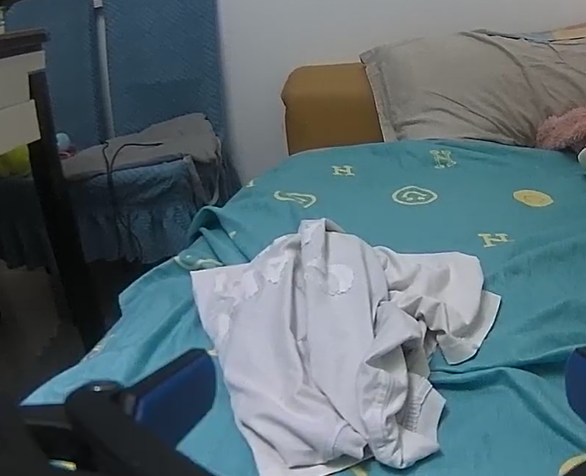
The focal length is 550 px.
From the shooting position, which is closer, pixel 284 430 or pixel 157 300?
pixel 284 430

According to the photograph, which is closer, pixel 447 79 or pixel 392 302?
pixel 392 302

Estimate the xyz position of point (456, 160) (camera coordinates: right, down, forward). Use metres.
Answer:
(0.326, -0.158, 1.059)

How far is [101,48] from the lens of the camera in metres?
1.618

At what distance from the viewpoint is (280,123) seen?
157.4 centimetres

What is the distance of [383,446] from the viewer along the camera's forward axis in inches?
14.28

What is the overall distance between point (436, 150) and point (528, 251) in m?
0.488

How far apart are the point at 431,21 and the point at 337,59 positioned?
27.8 centimetres

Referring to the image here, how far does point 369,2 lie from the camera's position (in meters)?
1.383

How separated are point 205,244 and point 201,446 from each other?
477 mm

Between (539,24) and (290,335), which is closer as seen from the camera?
(290,335)

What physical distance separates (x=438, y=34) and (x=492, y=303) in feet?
3.384

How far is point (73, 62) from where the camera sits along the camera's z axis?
5.218ft

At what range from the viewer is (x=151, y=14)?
1.510 m

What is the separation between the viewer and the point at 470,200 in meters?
0.876

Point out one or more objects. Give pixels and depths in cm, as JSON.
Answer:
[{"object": "sheet", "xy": [531, 282], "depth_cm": 60.2}, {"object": "grey pillow", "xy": [501, 84], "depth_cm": 115.1}]

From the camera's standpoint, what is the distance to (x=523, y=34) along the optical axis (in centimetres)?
121.3

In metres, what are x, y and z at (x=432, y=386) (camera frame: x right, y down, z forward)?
(0.110, 0.121, 0.421)
